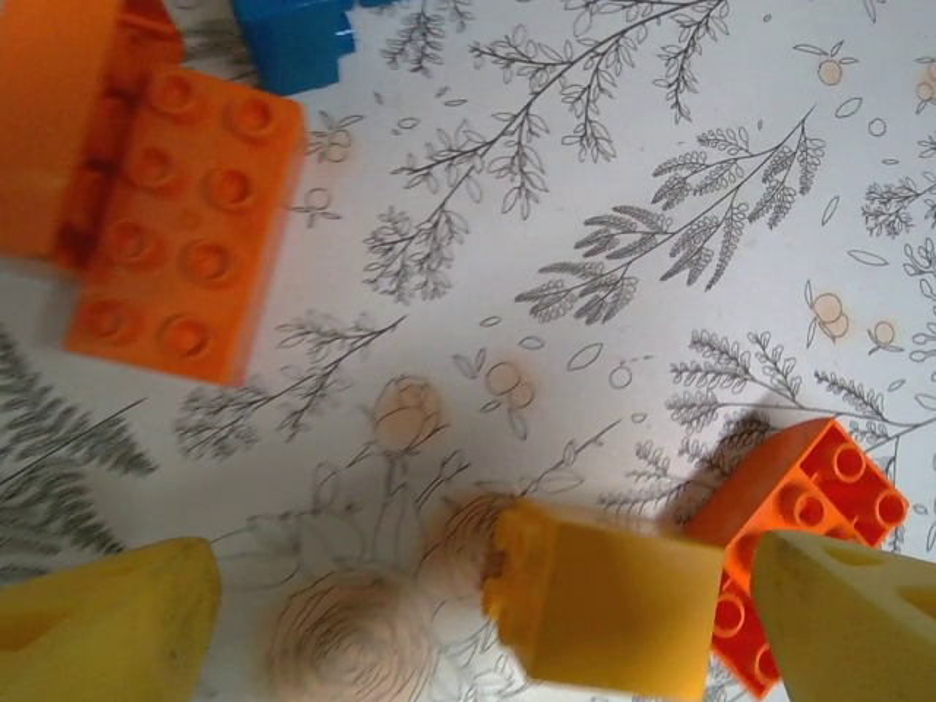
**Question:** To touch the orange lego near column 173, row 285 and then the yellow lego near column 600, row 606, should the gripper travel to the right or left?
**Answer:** right

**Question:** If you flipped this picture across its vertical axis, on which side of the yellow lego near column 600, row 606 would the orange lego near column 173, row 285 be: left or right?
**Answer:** right

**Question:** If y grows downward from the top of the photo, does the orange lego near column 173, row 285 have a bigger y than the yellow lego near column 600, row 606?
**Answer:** no

